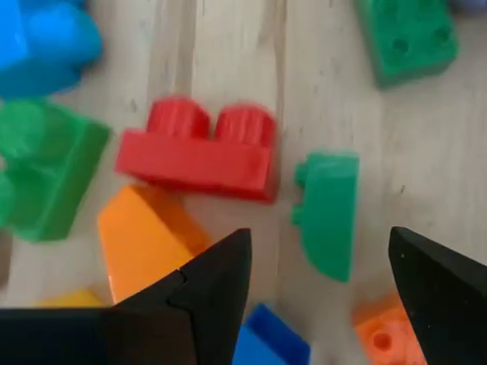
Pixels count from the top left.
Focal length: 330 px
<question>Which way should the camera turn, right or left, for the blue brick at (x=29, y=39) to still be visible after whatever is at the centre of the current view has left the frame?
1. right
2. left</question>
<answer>2</answer>
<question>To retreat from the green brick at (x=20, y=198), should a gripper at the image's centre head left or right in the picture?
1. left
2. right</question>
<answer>2</answer>
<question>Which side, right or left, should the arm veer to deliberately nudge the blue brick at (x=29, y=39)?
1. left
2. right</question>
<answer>1</answer>
